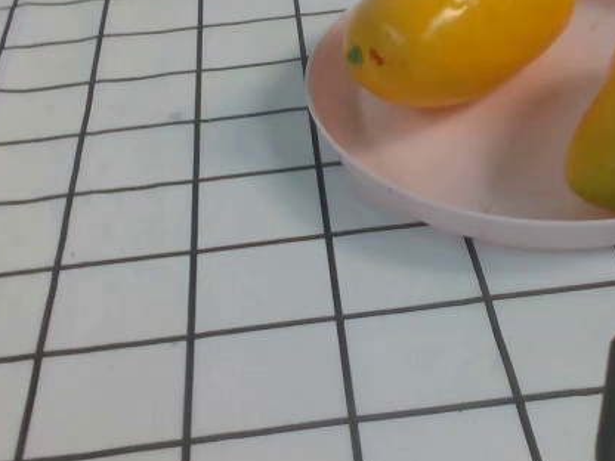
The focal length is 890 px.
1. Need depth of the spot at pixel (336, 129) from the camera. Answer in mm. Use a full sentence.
The spot at pixel (336, 129) lies at roughly 345 millimeters from the camera.
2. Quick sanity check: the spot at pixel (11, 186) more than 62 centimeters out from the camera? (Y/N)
N
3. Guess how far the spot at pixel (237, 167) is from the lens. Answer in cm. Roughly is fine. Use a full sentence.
The camera sees the spot at pixel (237, 167) at a depth of 35 centimeters.
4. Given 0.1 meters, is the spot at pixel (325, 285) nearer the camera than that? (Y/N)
N
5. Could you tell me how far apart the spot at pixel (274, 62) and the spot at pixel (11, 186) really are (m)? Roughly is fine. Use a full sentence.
The straight-line distance between the spot at pixel (274, 62) and the spot at pixel (11, 186) is 0.13 meters.
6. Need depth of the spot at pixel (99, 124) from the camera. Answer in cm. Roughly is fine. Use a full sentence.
The spot at pixel (99, 124) sits 39 centimeters from the camera.
